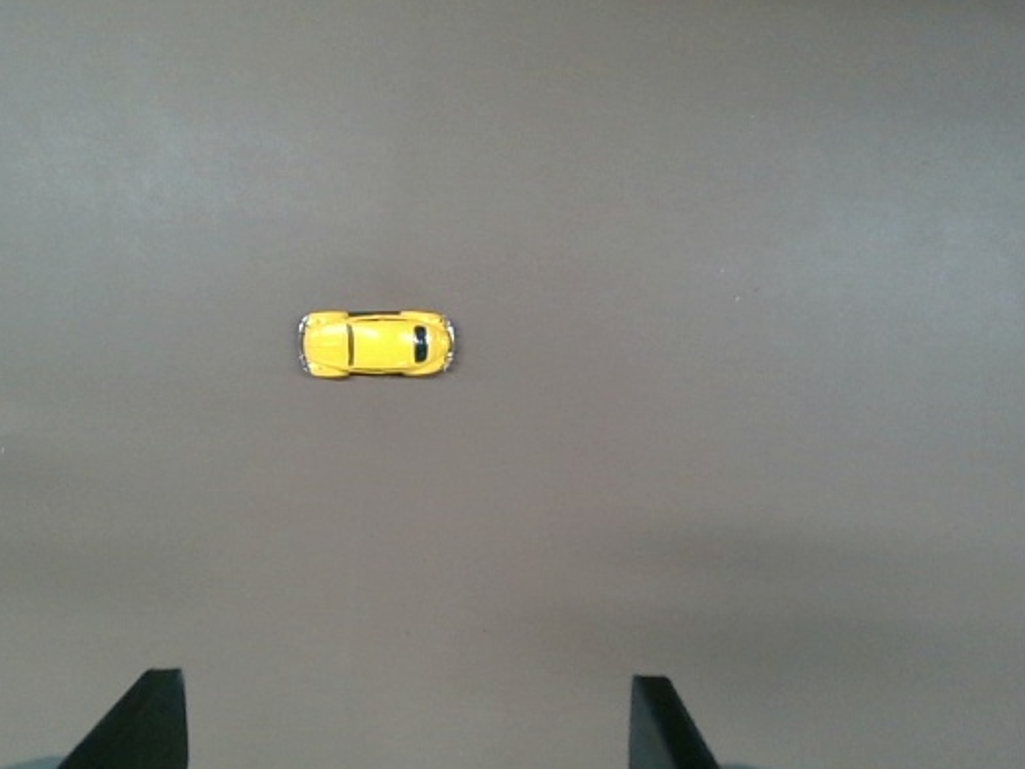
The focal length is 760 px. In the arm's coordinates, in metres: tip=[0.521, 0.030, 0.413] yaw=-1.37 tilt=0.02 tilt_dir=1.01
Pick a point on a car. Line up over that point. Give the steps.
Car: at (339, 343)
Spot straight below the gripper: (452, 438)
Offset right in the image ~ -0.078 m
Offset up in the image ~ 0.073 m
Image right, in the arm's axes = (cos(yaw), sin(yaw)) = (cos(-1.37), sin(-1.37)) = (0.199, -0.980)
Image up, in the arm's axes = (-sin(yaw), cos(yaw)) = (0.980, 0.199)
Move = offset right * image right + offset up * image up = -0.078 * (0.199, -0.980) + 0.073 * (0.980, 0.199) = (0.056, 0.091) m
Goal = tip + move = (0.521, 0.030) + (0.056, 0.091) = (0.577, 0.121) m
Distance to move = sqrt(0.056**2 + 0.091**2) = 0.107 m
Already lined up (within 0.02 m)? 0.107 >= 0.02, so no
